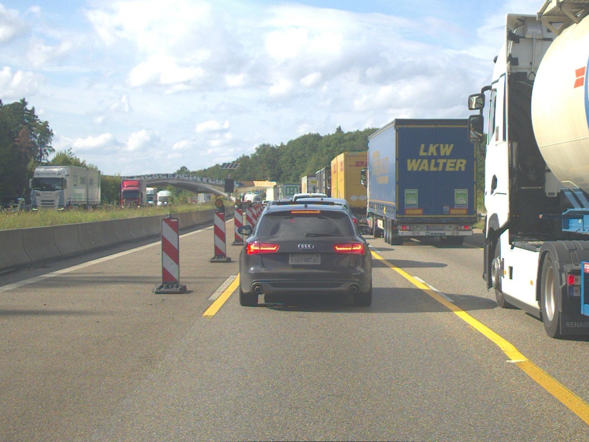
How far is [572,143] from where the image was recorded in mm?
13216

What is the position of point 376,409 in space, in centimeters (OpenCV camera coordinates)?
(60, 137, 921)

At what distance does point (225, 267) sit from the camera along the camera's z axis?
27485 millimetres

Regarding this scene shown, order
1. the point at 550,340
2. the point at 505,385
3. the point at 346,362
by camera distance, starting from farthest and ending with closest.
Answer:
the point at 550,340 > the point at 346,362 > the point at 505,385

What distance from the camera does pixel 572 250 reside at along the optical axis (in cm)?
1322

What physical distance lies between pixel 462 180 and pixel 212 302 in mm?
21922

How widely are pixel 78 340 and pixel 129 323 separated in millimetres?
1894

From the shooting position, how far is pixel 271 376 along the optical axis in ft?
35.7

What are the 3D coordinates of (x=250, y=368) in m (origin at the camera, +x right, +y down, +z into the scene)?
(-0.40, 1.33, 11.48)

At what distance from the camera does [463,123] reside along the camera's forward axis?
3914cm

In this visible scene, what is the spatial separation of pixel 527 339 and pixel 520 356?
1.58m

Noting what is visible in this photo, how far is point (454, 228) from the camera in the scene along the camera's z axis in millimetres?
39324

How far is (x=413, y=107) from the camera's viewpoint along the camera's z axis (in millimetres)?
39057

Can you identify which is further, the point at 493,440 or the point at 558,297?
the point at 558,297

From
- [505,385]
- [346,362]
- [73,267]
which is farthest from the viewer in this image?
[73,267]

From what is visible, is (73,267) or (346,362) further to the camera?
(73,267)

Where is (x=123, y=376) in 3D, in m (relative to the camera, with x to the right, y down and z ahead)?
(-1.46, 1.32, 10.81)

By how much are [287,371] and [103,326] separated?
4.32 m

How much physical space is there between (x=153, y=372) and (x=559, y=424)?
3.96 metres

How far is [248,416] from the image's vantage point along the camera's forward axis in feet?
29.2

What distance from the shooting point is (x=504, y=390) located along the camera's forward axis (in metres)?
10.3

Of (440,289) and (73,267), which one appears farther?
(73,267)

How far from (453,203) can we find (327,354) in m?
27.3
